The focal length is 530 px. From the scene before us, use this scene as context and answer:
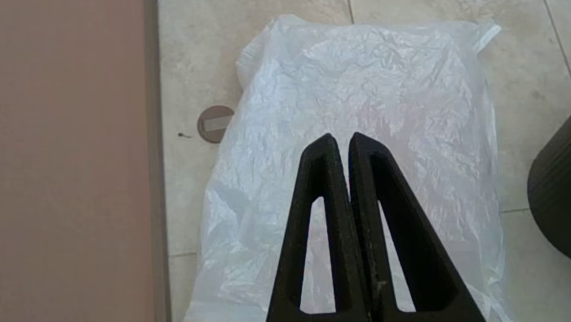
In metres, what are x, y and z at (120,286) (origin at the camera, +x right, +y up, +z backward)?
(-0.157, -0.119, -0.506)

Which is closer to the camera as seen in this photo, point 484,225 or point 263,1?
point 484,225

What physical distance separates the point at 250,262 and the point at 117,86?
24.3 cm

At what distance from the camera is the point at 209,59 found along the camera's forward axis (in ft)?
2.610

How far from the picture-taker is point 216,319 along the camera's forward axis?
0.570m

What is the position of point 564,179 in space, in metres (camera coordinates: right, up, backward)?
(0.315, -0.021, -0.588)

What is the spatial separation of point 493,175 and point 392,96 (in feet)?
0.512

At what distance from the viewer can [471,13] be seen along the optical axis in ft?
2.699

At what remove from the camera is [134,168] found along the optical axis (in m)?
0.597

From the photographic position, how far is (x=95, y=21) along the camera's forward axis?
558 mm

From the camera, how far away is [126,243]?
53.7 cm

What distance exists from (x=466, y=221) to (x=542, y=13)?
0.418 metres

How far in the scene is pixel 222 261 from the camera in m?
0.596

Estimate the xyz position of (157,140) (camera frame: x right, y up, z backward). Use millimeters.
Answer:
(-168, 27, -703)

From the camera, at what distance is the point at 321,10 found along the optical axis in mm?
834

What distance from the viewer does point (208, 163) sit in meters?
0.720

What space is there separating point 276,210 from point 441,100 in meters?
0.245

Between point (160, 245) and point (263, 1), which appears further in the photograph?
point (263, 1)

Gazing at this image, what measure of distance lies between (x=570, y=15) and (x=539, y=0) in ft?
0.170

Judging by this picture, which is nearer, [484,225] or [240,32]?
[484,225]

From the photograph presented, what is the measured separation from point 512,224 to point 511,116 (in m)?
0.160
